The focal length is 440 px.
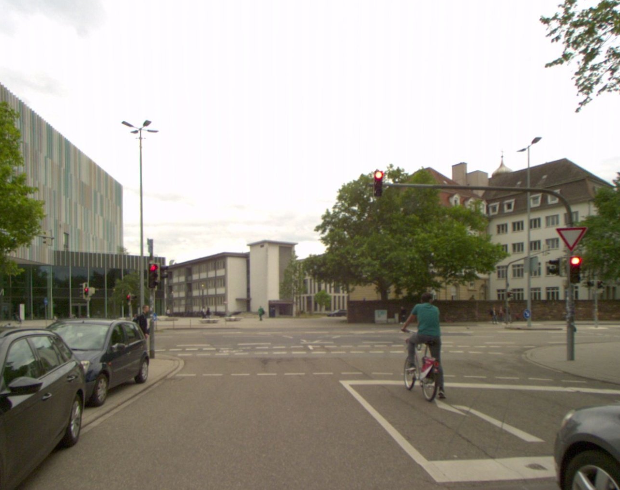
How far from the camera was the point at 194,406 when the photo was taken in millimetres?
7602

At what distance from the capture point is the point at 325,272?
1939 inches

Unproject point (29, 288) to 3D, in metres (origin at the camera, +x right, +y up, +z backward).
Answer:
(-39.03, -5.89, -58.61)

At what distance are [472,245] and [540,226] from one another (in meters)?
26.7

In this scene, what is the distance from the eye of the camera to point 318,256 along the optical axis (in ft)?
156

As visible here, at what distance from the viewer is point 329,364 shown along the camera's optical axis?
43.2 feet

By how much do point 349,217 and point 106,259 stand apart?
3832 cm

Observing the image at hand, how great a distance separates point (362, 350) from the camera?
676 inches

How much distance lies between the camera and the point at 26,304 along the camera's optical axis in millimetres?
58063

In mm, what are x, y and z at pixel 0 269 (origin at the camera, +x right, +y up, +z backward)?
(-9976, -754, -13583)

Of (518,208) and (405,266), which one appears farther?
(518,208)

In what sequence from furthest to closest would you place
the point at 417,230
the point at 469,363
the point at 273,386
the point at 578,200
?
the point at 578,200 → the point at 417,230 → the point at 469,363 → the point at 273,386

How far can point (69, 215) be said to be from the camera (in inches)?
2633

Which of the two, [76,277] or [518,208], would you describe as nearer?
[76,277]

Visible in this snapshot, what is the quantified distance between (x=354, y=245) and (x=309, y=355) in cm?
2960

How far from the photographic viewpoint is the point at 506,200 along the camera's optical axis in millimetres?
69452

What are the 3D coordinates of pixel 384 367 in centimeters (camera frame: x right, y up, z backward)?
(215, -356, -1254)

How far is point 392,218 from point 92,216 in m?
54.7

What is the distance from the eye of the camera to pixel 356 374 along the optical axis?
11053 mm

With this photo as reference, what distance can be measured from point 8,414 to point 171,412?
4443mm

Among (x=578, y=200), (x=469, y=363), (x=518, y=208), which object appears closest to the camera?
(x=469, y=363)

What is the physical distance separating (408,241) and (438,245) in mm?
3190

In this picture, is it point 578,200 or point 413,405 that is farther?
point 578,200
